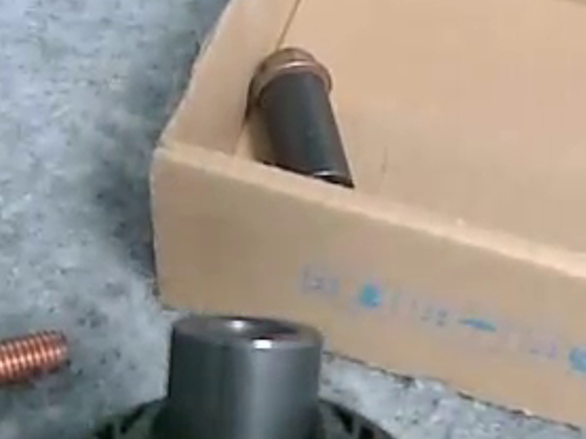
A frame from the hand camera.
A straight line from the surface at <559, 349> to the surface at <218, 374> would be 3.5 in long.
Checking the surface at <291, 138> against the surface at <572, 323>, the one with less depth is the surface at <572, 323>.
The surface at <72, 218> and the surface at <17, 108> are 1.5 in apart.
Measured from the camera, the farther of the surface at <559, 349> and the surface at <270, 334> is the surface at <559, 349>.
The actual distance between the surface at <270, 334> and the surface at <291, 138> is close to 4.4 in.
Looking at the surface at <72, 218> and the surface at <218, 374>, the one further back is the surface at <72, 218>.
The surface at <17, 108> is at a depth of 9.5 in.
